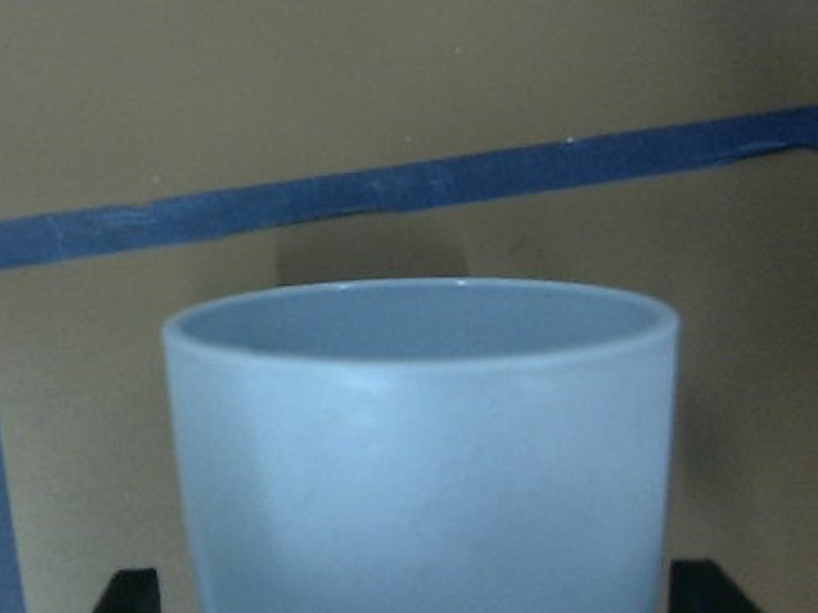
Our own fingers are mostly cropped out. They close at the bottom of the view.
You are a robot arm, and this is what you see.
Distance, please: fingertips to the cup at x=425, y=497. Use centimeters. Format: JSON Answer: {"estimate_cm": 5.3}
